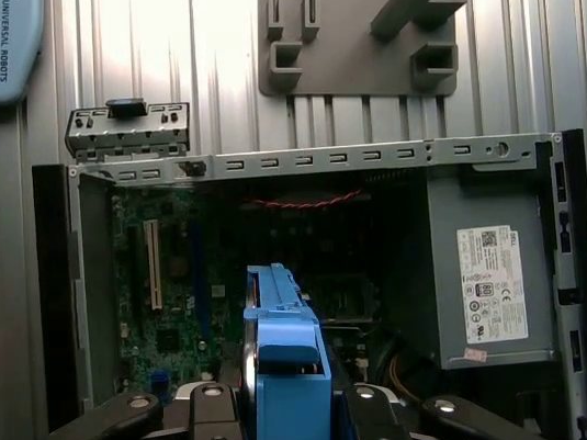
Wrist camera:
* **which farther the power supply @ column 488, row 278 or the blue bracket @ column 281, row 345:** power supply
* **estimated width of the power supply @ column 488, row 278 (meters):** 0.120
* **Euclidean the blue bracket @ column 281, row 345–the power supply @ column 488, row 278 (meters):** 0.235
